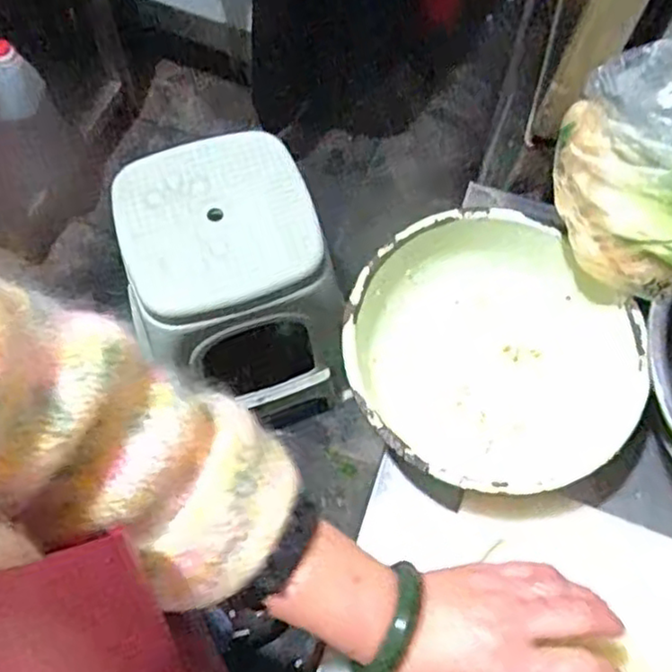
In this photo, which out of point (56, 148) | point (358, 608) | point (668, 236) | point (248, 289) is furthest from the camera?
point (56, 148)

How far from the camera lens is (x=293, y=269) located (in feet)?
3.278

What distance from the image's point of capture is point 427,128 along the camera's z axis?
173.2 centimetres

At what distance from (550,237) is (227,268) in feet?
1.795

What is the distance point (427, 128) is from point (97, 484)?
1572mm

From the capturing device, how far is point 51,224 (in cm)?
168.8

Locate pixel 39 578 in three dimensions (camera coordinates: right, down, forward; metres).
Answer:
(-0.103, 0.084, 0.240)

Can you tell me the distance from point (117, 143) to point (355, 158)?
1.889ft

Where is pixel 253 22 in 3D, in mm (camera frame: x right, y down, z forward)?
(-185, -706, 1559)

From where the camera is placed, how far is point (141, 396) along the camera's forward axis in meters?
0.325

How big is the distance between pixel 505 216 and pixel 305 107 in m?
1.212

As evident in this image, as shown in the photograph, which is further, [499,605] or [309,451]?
[309,451]

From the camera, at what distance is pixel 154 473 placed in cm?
31.7

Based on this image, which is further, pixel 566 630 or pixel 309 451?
pixel 309 451

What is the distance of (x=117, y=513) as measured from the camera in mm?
316

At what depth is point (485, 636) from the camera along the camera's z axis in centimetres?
39.5

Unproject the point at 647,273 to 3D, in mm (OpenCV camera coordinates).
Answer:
(233, -47, 517)

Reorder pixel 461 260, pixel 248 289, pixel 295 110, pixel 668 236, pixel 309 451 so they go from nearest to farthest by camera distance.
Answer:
pixel 668 236, pixel 461 260, pixel 248 289, pixel 309 451, pixel 295 110

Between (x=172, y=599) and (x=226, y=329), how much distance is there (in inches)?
27.69

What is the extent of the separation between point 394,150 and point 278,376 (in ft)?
2.506

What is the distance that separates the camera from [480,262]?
60.5 cm

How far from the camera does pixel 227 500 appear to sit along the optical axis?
1.115 feet

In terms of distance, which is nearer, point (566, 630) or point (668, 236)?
point (566, 630)
